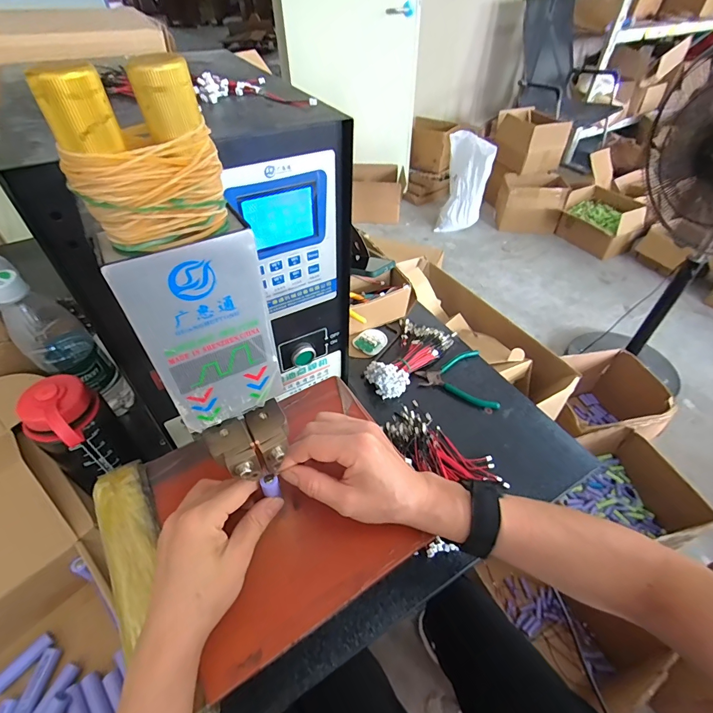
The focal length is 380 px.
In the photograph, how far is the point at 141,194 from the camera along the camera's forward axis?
0.154m

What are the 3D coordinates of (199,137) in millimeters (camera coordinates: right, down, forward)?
(-65, -90, 157)

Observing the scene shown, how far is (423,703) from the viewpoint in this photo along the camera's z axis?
3.051ft

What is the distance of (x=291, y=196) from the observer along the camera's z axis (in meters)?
0.318

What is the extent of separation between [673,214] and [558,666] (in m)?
1.343

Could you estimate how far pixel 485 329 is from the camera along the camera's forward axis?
1.278m

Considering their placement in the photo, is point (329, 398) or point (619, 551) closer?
point (619, 551)

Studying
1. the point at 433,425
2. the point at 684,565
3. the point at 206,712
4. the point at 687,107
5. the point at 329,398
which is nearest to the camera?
the point at 206,712

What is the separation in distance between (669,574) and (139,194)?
421 millimetres

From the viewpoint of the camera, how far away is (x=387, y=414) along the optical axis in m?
0.571

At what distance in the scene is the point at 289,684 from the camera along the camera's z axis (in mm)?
349

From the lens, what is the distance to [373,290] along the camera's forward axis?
70.3 cm

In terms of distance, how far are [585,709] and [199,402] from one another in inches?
24.68

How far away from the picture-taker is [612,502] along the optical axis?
116.0 cm

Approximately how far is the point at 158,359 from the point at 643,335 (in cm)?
200.0

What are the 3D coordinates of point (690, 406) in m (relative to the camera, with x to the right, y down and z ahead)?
(1.397, 0.209, 1.595)

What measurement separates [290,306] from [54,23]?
0.448 meters

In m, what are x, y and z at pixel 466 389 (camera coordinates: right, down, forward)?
(0.172, 0.052, 0.596)

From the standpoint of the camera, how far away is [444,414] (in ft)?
1.840

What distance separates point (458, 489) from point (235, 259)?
251mm

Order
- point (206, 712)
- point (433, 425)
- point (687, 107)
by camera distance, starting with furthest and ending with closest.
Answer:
1. point (687, 107)
2. point (433, 425)
3. point (206, 712)

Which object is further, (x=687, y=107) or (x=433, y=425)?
(x=687, y=107)

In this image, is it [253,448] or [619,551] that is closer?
[253,448]
